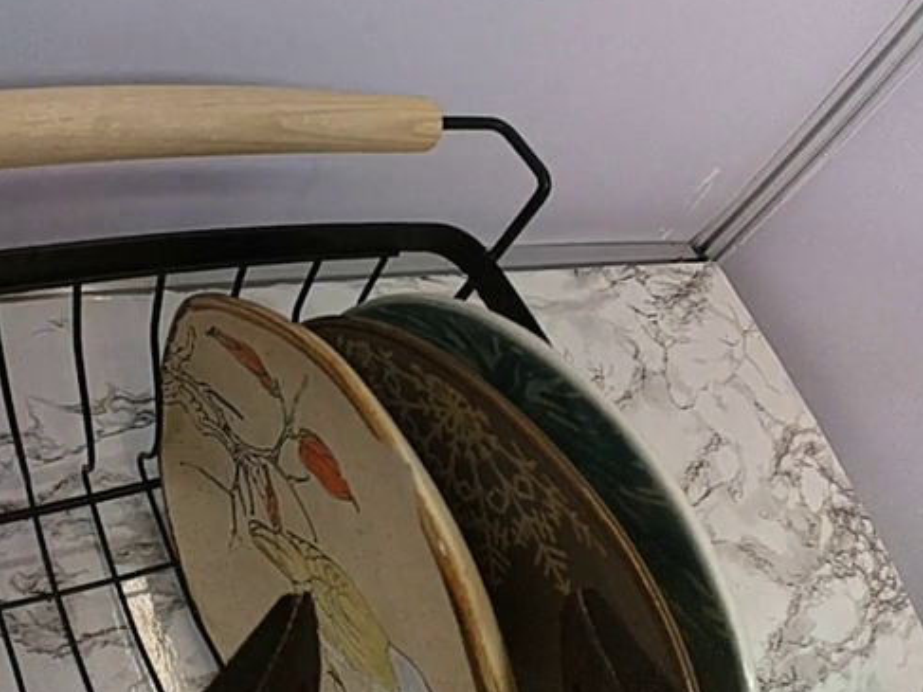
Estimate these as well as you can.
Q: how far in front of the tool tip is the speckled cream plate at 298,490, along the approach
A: 5.0 cm.
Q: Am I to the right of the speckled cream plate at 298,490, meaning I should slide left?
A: Yes.
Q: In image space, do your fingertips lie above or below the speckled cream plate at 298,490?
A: Below.
